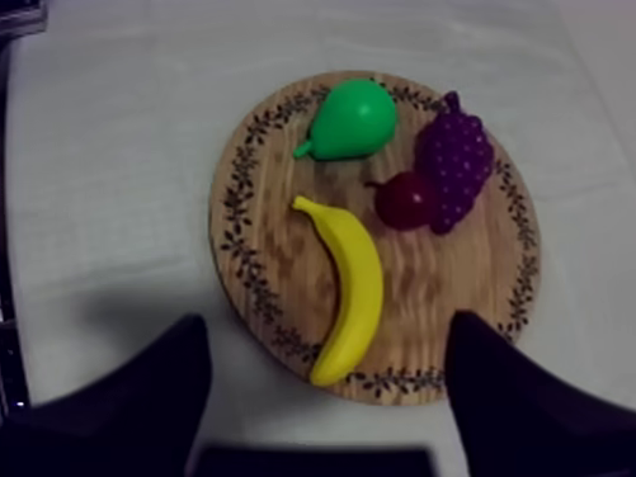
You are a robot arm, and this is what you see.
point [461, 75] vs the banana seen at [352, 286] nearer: The banana seen at [352, 286].
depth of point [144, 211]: 37 centimetres.
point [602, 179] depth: 51 centimetres.
